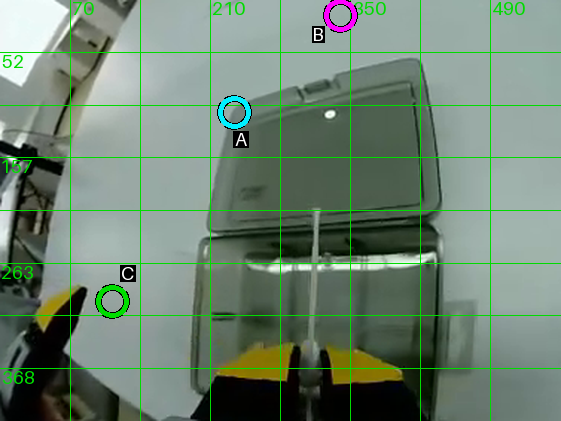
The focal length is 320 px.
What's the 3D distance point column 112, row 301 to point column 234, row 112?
~0.29 m
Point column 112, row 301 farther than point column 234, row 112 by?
~0.10 m
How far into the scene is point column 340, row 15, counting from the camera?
~0.28 m
